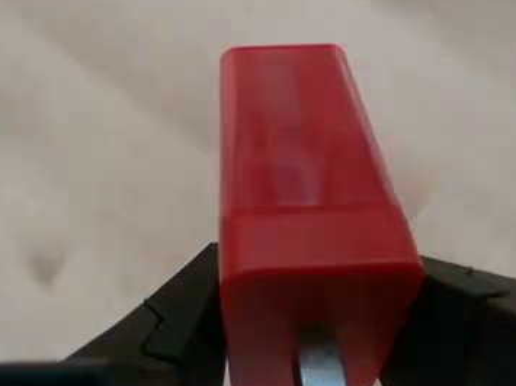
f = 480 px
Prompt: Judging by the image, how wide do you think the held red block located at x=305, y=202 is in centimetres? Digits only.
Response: 2.9

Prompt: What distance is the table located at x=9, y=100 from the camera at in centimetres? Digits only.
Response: 21.3

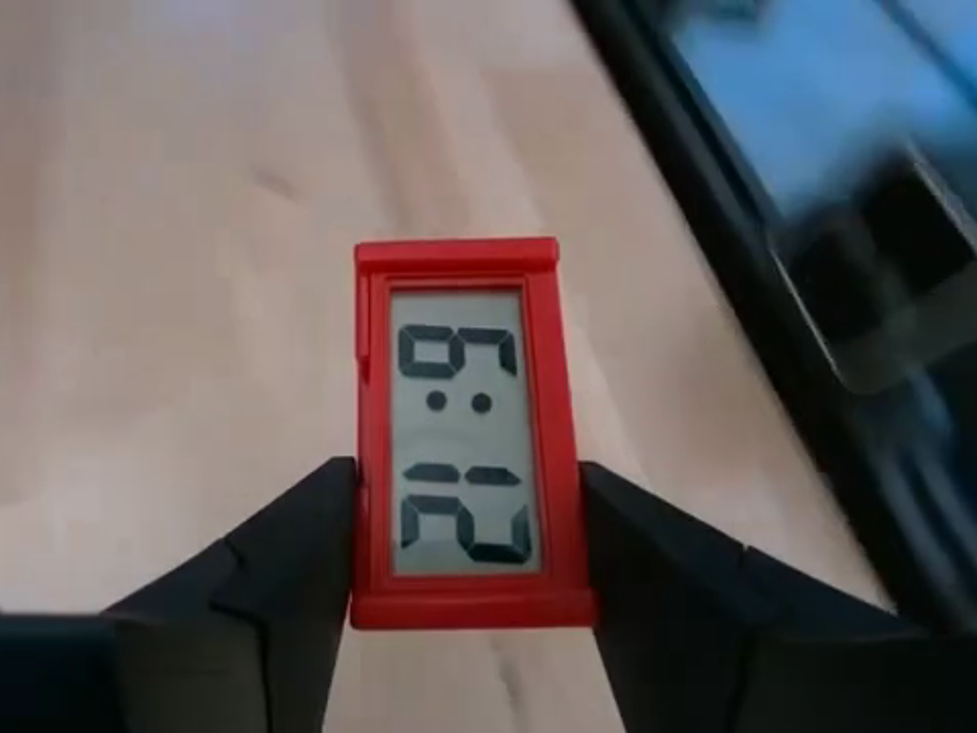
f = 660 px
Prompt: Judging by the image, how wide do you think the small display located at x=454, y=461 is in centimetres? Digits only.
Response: 3.4

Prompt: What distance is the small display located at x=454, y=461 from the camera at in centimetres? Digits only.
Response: 10.5

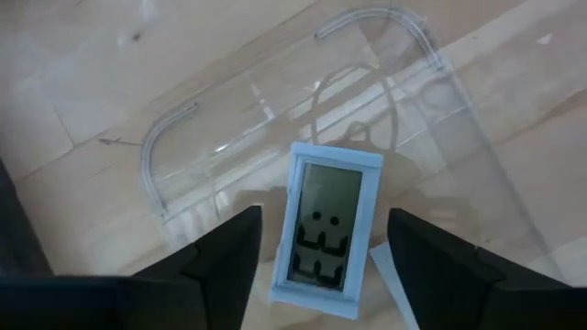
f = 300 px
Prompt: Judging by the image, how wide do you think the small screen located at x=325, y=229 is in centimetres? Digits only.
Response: 3.6

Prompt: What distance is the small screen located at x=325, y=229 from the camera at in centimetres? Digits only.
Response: 12.4

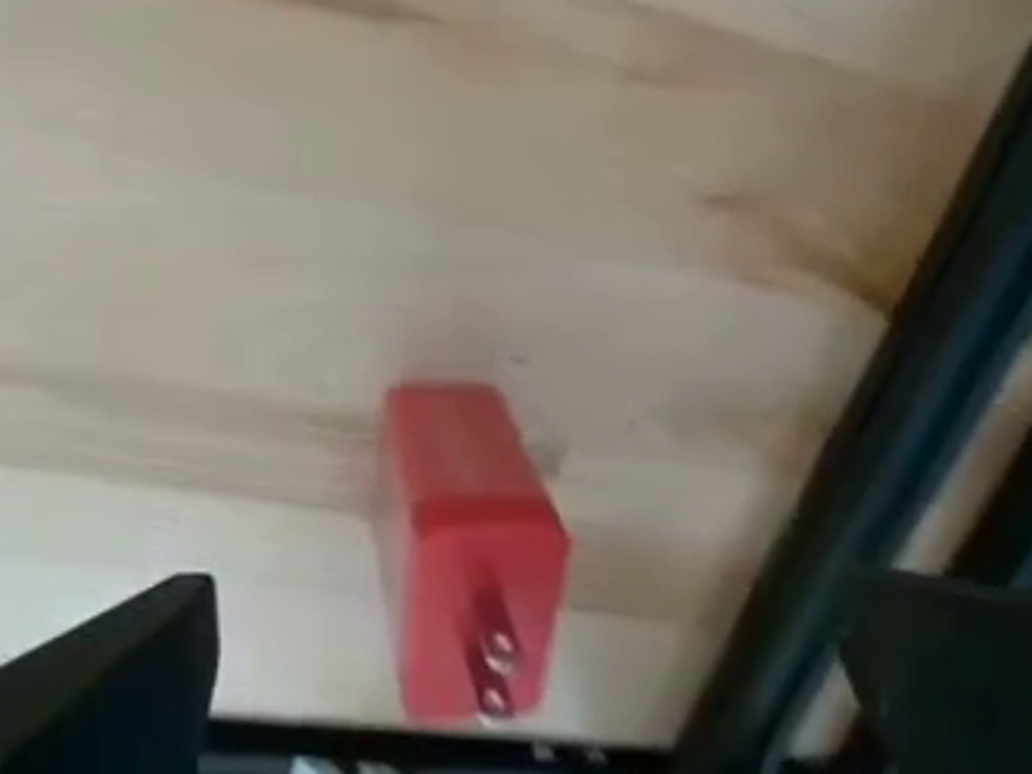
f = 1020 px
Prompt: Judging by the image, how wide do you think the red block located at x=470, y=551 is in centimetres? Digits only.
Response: 2.9

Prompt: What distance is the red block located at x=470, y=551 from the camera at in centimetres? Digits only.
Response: 18.0

